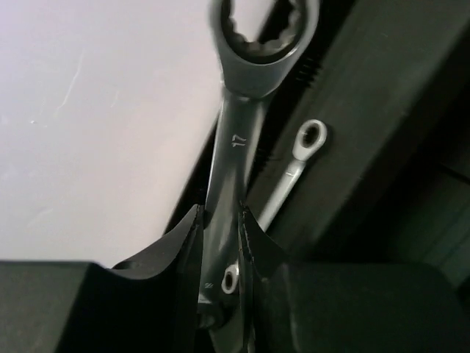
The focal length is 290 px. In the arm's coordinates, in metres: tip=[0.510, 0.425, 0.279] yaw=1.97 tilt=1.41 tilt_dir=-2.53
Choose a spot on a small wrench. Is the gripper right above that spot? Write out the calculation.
Small wrench: at (312, 134)
Where the gripper would land: (222, 212)
Offset right in the picture ≈ 0.028 m
Offset up in the picture ≈ 0.052 m
Picture right, in the arm's axes = (cos(yaw), sin(yaw)) = (cos(1.97), sin(1.97)) = (-0.389, 0.921)
Picture up, in the arm's axes = (-sin(yaw), cos(yaw)) = (-0.921, -0.389)
Move = offset right × picture right + offset up × picture up = 0.028 × (-0.389, 0.921) + 0.052 × (-0.921, -0.389) = (-0.059, 0.006) m
Goal = tip + move = (0.510, 0.425) + (-0.059, 0.006) = (0.451, 0.431) m
Length of the move = √((-0.059)² + 0.006²) = 0.059 m
Lined up (within 0.02 m)? 0.059 ≥ 0.02, so no
